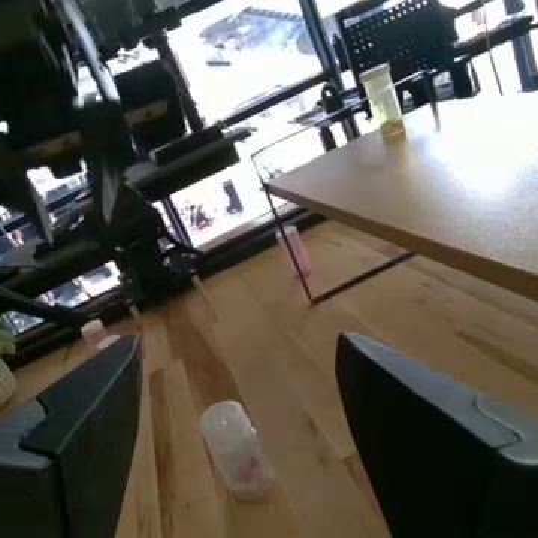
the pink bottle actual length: 6.8 centimetres
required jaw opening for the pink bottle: 3.5 centimetres
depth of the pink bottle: 31.3 centimetres
